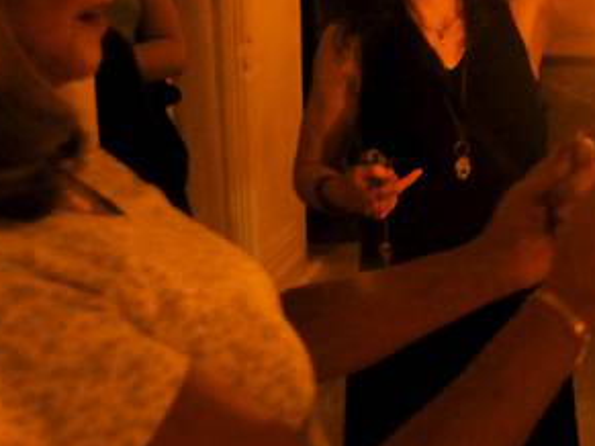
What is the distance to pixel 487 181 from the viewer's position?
2149 millimetres

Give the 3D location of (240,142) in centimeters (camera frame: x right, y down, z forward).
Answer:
(-18, -26, 411)

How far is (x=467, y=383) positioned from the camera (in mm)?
935

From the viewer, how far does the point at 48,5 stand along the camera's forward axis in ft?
2.94

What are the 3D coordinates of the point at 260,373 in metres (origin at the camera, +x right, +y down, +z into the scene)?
(-0.03, 0.11, 0.95)

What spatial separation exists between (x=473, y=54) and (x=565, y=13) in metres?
0.30

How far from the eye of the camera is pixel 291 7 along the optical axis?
471 centimetres

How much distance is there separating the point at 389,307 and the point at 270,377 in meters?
0.38

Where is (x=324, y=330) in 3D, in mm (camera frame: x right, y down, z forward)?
(28, 110, 1307)

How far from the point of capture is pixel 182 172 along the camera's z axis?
2.82 meters

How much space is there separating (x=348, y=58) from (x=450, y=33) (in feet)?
0.60

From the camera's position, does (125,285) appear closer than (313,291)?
Yes

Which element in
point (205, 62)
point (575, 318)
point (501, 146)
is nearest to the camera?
point (575, 318)

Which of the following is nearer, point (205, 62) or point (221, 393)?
point (221, 393)

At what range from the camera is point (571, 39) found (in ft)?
8.38

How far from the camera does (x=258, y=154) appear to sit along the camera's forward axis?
4342 millimetres

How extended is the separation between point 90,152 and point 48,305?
0.76 feet

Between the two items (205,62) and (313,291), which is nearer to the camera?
(313,291)

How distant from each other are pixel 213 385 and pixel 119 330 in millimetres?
78

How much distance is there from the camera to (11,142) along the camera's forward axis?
2.73 ft

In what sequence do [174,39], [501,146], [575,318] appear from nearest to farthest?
[575,318] < [501,146] < [174,39]

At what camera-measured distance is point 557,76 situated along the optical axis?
557 centimetres

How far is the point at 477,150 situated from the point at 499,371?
1.25 meters
